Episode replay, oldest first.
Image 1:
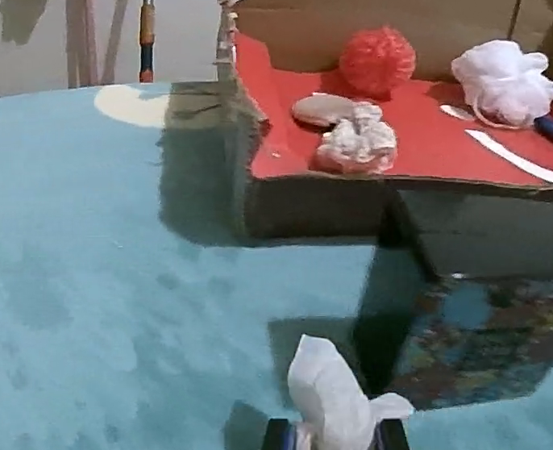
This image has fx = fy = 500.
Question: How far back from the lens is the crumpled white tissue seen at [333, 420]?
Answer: 4.2in

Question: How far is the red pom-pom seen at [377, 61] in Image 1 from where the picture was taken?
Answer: 14.2in

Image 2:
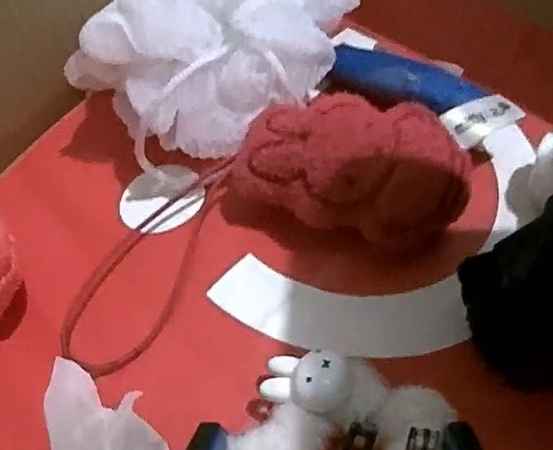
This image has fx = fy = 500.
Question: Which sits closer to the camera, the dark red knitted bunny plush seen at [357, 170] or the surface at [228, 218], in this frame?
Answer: the dark red knitted bunny plush seen at [357, 170]

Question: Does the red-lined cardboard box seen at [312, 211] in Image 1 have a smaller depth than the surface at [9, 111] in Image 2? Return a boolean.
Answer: false

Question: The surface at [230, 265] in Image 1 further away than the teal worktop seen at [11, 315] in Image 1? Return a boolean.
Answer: true

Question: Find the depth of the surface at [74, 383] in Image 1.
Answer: 6.1in

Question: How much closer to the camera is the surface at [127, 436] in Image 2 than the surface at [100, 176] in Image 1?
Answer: 6.4in

